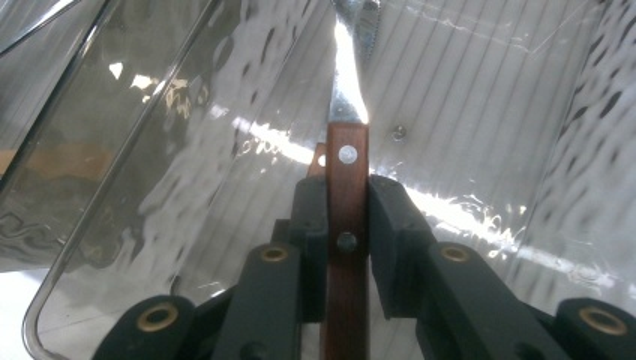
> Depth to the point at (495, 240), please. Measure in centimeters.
~15.9 cm
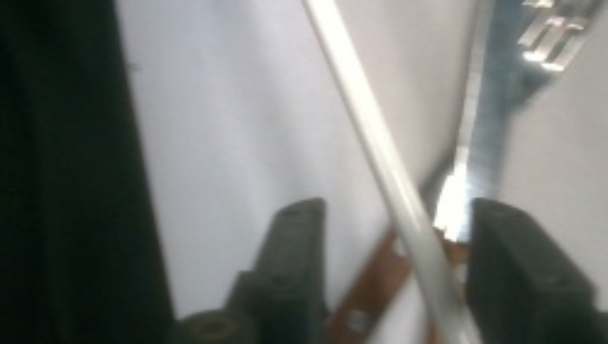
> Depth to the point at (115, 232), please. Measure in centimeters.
~17.6 cm
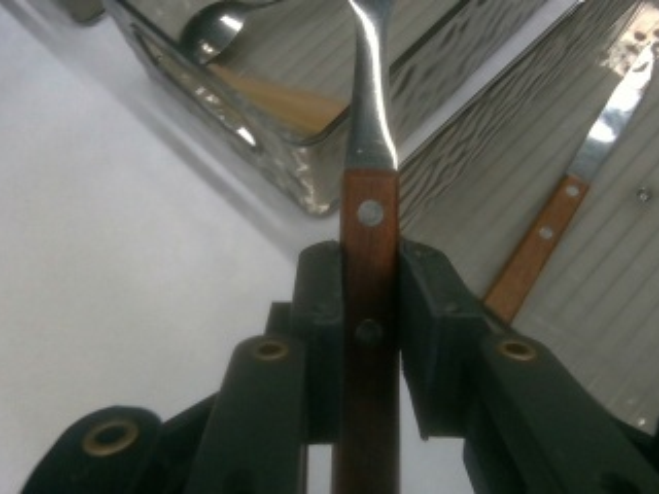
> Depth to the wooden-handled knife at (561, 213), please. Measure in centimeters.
~22.5 cm
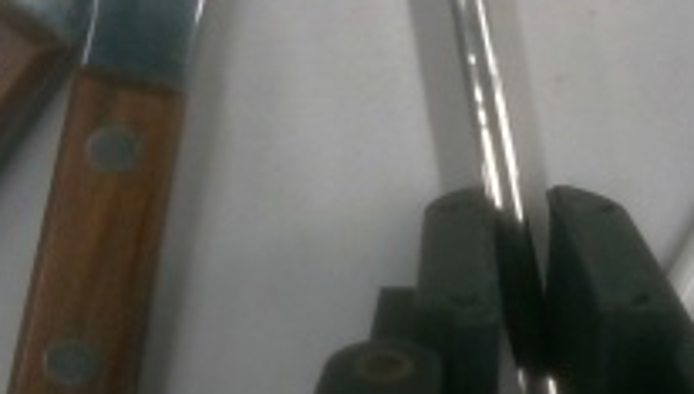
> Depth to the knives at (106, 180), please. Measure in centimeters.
~9.8 cm
